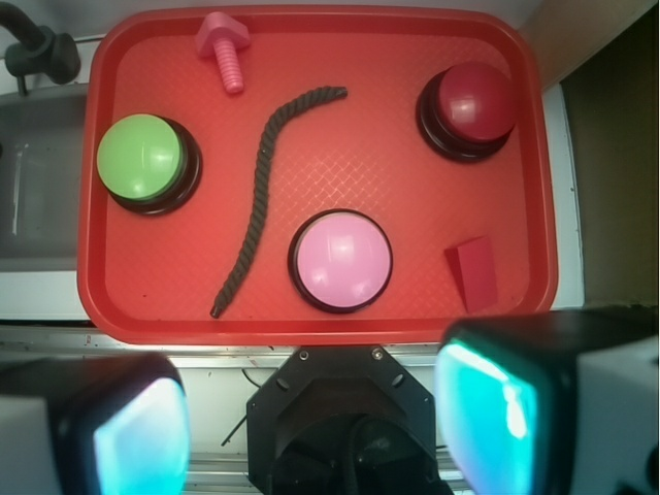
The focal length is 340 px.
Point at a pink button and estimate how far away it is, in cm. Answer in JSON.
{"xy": [340, 261], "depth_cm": 25.9}
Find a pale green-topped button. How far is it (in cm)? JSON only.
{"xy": [145, 159], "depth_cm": 26.6}
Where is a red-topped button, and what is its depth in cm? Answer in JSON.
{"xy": [473, 106], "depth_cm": 27.1}
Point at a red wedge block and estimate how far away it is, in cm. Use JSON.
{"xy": [473, 272], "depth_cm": 28.1}
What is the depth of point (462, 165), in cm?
30.3
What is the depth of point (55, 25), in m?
0.293
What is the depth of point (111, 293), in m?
0.291
